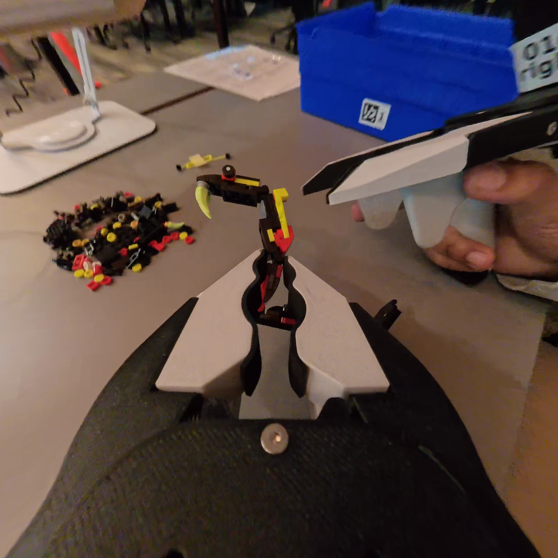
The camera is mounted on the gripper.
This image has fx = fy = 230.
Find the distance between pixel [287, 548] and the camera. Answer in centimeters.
approx. 3.7 centimeters
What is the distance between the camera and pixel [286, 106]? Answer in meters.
approx. 0.415 meters
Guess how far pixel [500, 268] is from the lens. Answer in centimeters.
approx. 18.1 centimeters
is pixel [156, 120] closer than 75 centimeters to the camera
yes
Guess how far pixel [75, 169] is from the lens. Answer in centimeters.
approx. 31.1 centimeters
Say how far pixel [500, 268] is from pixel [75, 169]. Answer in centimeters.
approx. 48.0 centimeters
